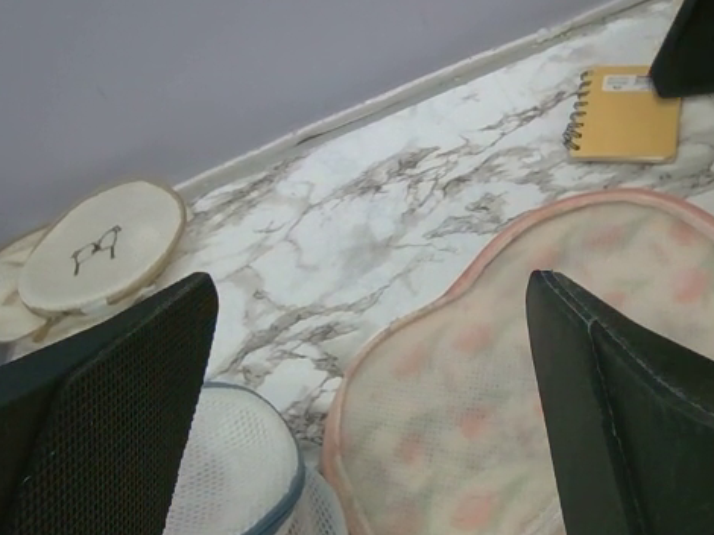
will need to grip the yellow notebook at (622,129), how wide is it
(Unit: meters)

I'd estimate 0.083 meters.

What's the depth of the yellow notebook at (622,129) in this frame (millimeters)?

The yellow notebook at (622,129) sits about 528 millimeters away.

